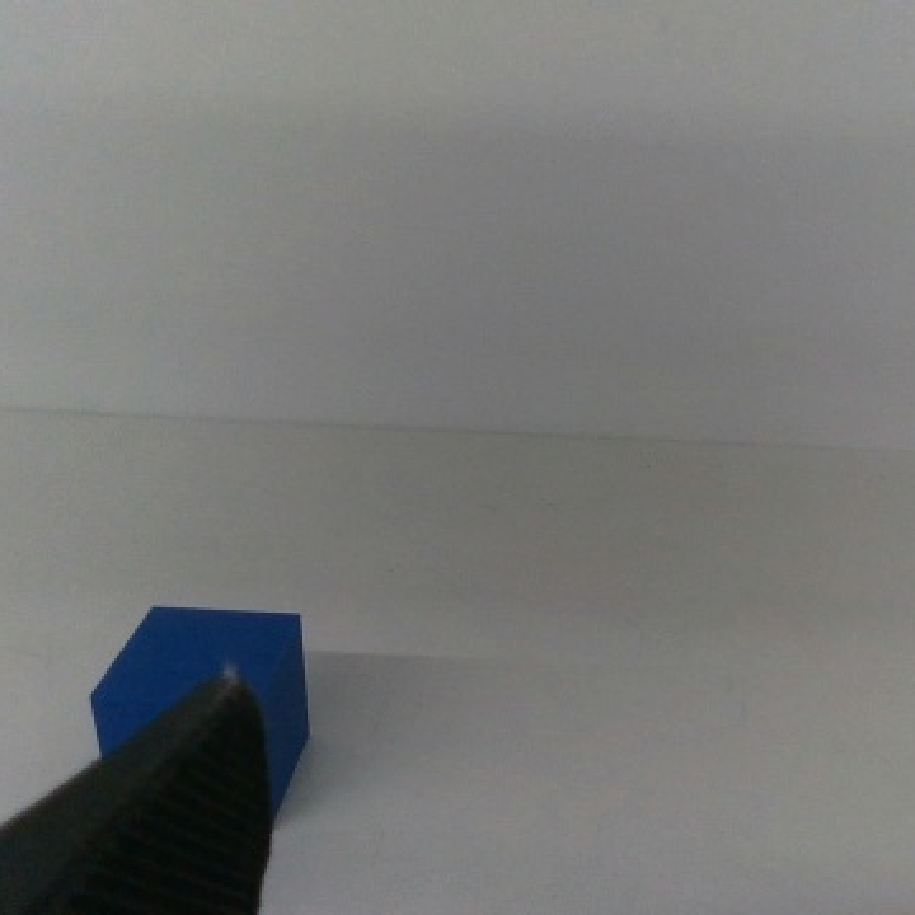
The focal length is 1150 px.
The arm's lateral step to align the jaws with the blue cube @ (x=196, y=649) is 12 cm to the left.
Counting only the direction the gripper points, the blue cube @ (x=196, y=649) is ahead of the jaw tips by 23 cm.
